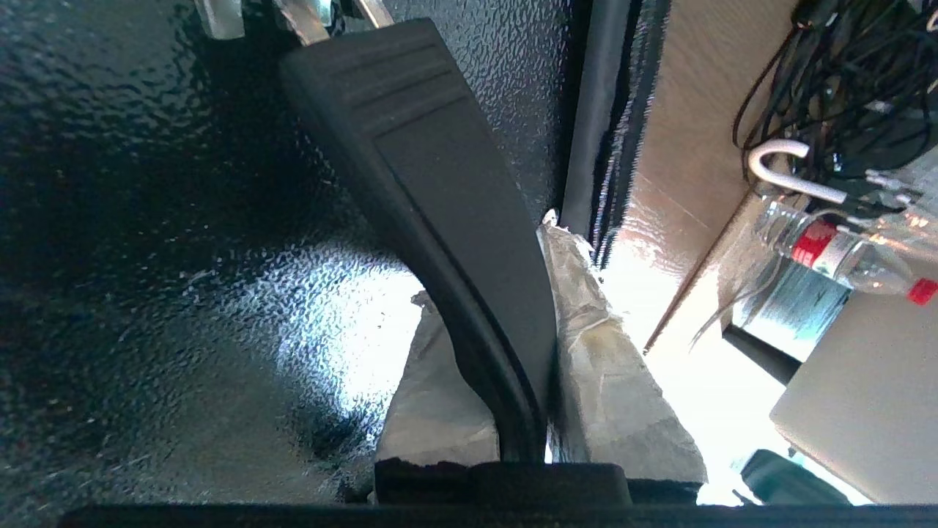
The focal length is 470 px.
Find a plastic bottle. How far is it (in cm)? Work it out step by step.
Pixel: (851, 261)
Edge pixels: (835, 280), (857, 234)
Size in pixels = √((857 - 835)² + (280 - 234)²) = 51 px
Real size ≈ 6.2 cm
Depth = focal length · real size / size in pixels = 470 · 6.2 / 51 = 57.1 cm
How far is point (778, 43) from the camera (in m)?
0.49
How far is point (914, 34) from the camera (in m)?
0.52
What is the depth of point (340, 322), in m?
0.29
